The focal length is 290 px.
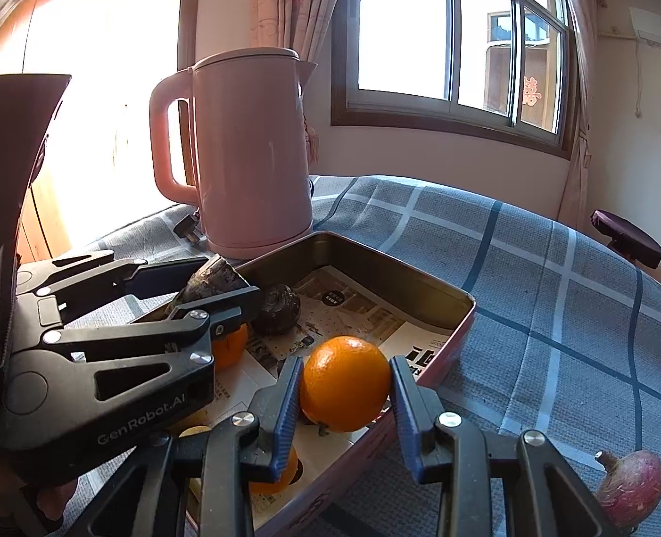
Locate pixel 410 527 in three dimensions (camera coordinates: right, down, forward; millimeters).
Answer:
(38, 125, 94)

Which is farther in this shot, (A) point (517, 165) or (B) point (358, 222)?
(A) point (517, 165)

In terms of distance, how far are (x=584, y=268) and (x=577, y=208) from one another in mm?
2108

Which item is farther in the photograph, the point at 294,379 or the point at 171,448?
the point at 294,379

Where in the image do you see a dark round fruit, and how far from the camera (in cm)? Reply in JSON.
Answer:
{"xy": [276, 309], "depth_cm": 20.2}

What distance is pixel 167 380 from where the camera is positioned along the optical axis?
2.79 inches

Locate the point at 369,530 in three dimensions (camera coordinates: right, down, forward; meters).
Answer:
(0.017, 0.125, 0.095)

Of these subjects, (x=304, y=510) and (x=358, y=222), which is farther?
(x=358, y=222)

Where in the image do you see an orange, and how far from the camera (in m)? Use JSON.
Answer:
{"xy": [345, 382], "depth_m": 0.098}

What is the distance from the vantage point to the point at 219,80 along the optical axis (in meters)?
0.228

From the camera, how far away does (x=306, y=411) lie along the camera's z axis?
0.331 ft

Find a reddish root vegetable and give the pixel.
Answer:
[632, 486]

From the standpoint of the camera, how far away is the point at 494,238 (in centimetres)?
29.4

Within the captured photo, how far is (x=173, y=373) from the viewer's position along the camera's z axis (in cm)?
7.4

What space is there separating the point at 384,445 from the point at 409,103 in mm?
1322

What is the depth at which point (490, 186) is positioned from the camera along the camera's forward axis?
138.6cm

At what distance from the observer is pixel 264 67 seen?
22.9 cm

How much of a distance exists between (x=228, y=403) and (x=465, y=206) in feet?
1.077

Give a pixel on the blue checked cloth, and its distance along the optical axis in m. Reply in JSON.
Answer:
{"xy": [552, 294], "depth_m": 0.240}

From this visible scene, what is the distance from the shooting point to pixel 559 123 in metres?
1.386
